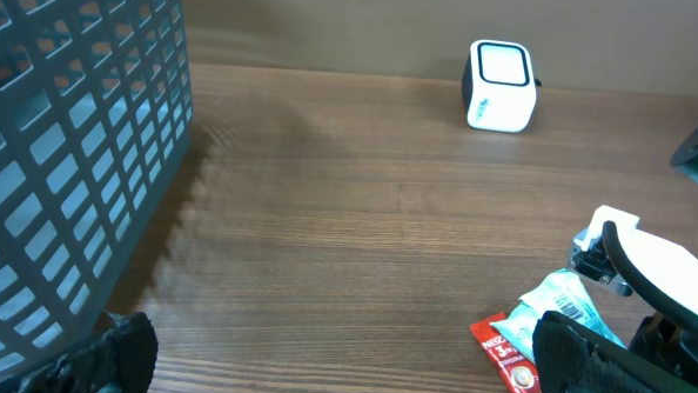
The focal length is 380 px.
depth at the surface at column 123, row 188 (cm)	31
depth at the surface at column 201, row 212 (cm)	41
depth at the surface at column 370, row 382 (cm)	29
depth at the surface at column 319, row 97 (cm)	59
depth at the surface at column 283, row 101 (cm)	58
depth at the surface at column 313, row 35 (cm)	62
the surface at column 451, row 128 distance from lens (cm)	56
